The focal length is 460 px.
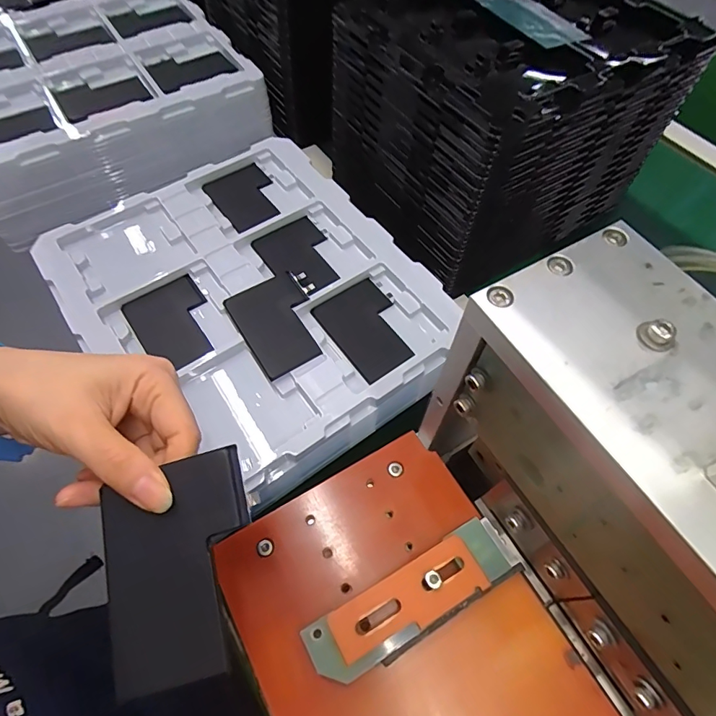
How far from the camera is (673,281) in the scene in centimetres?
17.3

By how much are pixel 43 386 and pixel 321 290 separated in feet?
0.767

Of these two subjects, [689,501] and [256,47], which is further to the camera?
[256,47]

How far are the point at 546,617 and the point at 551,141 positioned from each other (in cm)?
33.2

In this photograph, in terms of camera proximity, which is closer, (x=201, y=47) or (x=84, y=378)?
(x=84, y=378)

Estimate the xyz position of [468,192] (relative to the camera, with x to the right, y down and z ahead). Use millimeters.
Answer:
(89, -133, 370)

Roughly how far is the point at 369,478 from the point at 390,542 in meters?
0.037

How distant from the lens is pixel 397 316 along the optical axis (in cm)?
40.2

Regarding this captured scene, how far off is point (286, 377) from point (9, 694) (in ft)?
0.751

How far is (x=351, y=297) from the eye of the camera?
1.395 feet

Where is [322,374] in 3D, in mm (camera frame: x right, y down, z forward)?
(-28, 13, 362)

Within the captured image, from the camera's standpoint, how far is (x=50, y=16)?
0.606 metres

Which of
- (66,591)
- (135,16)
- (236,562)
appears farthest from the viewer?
(135,16)

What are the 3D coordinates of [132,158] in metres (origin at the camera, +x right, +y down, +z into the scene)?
(-0.245, -0.216, 0.498)

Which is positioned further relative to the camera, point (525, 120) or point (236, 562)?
point (525, 120)

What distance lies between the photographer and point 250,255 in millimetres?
429

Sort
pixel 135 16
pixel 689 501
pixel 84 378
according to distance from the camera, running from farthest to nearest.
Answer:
1. pixel 135 16
2. pixel 84 378
3. pixel 689 501

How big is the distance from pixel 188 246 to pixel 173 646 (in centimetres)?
34.5

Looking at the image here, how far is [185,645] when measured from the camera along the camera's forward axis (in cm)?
18.9

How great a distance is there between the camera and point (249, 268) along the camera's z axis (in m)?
0.417

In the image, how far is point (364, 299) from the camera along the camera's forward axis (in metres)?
0.432

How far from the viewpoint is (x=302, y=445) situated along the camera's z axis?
0.330 m

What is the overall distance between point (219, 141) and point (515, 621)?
0.560 m
